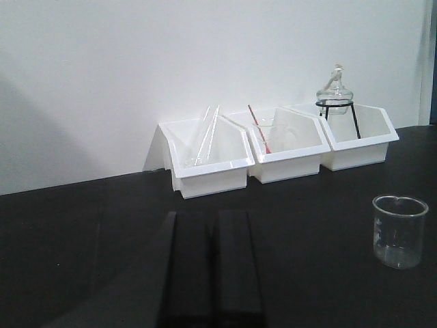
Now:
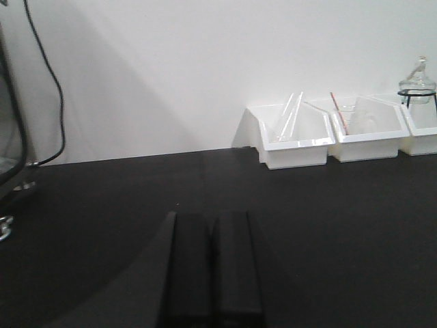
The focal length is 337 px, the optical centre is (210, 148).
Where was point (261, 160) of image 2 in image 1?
[174, 188]
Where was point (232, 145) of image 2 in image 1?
[144, 168]
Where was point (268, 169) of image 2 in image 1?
[183, 198]
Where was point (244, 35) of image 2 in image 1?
[149, 41]
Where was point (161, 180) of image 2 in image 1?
[46, 225]
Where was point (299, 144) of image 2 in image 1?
[215, 168]
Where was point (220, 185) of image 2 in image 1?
[122, 226]
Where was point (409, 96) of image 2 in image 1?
[327, 107]
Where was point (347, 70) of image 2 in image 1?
[264, 80]
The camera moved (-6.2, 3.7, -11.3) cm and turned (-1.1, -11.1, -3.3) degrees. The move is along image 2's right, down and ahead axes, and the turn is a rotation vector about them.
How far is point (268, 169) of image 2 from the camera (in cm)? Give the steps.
In image 1: (183, 198)
Lens distortion: small
With the camera's turn undone = (183, 198) rotated by (1.1, 11.1, 3.3) degrees = (246, 192)
Parallax in y = 192 − 169 = 23 px
Pixels from centre = 192 − 148 = 44 px
Depth = (focal length × move down − pixels from centre × move ahead) / parallax = (337 × 3.7 − 44 × (-11.3)) / 23 = (1246.9 − (-497.2)) / 23 = 1744.1 / 23 = 75.8 cm
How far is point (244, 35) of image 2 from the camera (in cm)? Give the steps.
In image 1: (149, 41)
Lens distortion: small
With the camera's turn undone = (149, 41) rotated by (1.1, 11.1, 3.3) degrees = (221, 34)
Parallax in x = 221 − 244 = -23 px
Pixels from centre = 221 − 210 = 11 px
Depth = (focal length × move right − pixels from centre × move ahead) / parallax = (337 × (-6.2) − 11 × (-11.3)) / (-23) = (-2089.4 − (-124.3)) / (-23) = -1965.1 / (-23) = 85.4 cm
